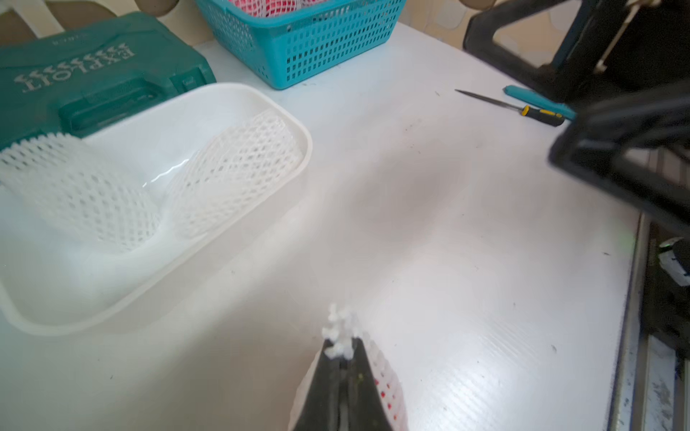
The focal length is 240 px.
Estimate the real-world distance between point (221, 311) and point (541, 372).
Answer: About 11.3 inches
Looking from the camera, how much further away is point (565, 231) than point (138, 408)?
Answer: About 4.4 inches
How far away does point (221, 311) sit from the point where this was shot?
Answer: About 8.4 inches
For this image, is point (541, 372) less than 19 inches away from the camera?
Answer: Yes
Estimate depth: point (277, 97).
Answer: About 14.7 inches
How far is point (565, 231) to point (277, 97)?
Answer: About 16.6 inches
